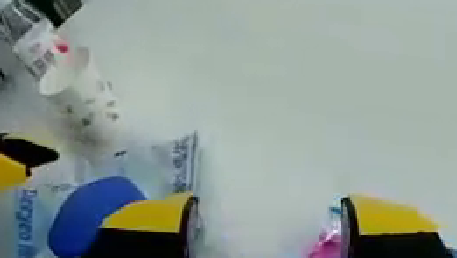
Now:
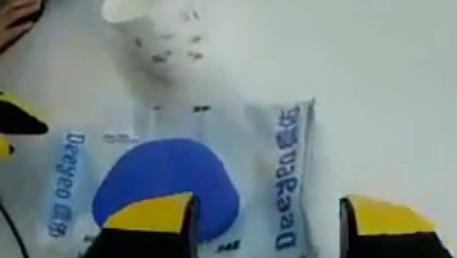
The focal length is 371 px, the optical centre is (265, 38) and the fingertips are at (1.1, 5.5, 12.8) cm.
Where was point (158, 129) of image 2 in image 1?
[92, 172]
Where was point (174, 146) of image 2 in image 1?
[105, 184]
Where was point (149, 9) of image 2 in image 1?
[74, 80]
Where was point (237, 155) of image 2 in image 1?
[149, 182]
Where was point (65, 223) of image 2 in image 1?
out of view
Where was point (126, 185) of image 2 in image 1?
[74, 221]
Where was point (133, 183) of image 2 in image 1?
[79, 219]
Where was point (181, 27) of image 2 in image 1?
[99, 94]
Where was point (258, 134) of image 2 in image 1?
[162, 164]
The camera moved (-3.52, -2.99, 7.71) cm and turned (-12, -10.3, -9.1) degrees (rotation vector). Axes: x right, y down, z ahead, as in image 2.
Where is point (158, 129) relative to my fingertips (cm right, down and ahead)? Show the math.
Same point in image 1: (92, 172)
Lens distortion: too large to triangulate
Depth ≈ 25.3 cm
Right of the camera ≈ -7.7 cm
Down from the camera ≈ 6.5 cm
From the fingertips = (right, down, depth) − fingertips = (-7.7, 6.5, 25.3) − (1.1, 5.5, 12.8) = (-8.8, 1.0, 12.5) cm
If I closed now, would that point be between the fingertips? no
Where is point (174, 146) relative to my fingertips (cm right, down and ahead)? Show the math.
Same point in image 1: (105, 184)
Lens distortion: too large to triangulate
Depth ≈ 23.6 cm
Right of the camera ≈ -6.1 cm
Down from the camera ≈ 7.3 cm
From the fingertips = (right, down, depth) − fingertips = (-6.1, 7.3, 23.6) − (1.1, 5.5, 12.8) = (-7.2, 1.8, 10.8) cm
If I closed now, would that point be between the fingertips? no
